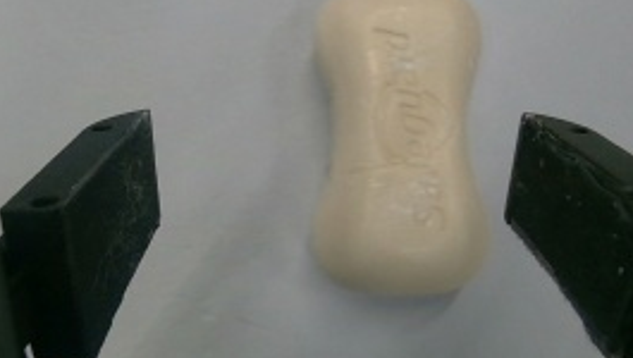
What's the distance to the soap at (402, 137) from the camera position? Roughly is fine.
The camera is 14 centimetres from the soap at (402, 137).

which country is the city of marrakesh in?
marrakesh is in morocco.

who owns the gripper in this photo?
can't tell from the photo

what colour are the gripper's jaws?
the jaws are black.

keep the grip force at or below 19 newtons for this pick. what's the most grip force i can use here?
19 newtons

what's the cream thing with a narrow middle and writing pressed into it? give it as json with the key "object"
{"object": "bar of soap"}

